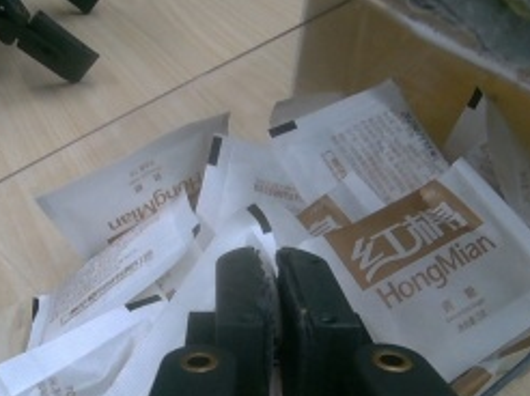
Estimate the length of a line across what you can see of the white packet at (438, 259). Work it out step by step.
Physical size ≈ 4.6 cm
Opposite edges: (394, 203), (503, 343)
Apparent size = sqrt((503 - 394)^2 + (343 - 203)^2) = 177 px
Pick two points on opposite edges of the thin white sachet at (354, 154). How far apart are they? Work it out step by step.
Physical size ≈ 4.6 cm
Opposite edges: (293, 180), (421, 127)
Apparent size = sqrt((421 - 293)^2 + (180 - 127)^2) = 139 px
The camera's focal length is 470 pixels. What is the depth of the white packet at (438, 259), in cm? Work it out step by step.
Depth = focal length * physical size / apparent size = 470 * 4.6 / 177 = 12.2 cm
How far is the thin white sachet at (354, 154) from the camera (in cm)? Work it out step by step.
Depth = focal length * physical size / apparent size = 470 * 4.6 / 139 = 15.6 cm
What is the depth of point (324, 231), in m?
0.135
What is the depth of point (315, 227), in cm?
13.8
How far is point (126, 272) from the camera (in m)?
0.139
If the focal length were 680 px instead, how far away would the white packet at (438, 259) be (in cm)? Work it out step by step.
Depth = focal length * physical size / apparent size = 680 * 4.6 / 177 = 17.7 cm
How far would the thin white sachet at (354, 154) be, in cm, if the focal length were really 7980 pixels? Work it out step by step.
Depth = focal length * physical size / apparent size = 7980 * 4.6 / 139 = 264.1 cm
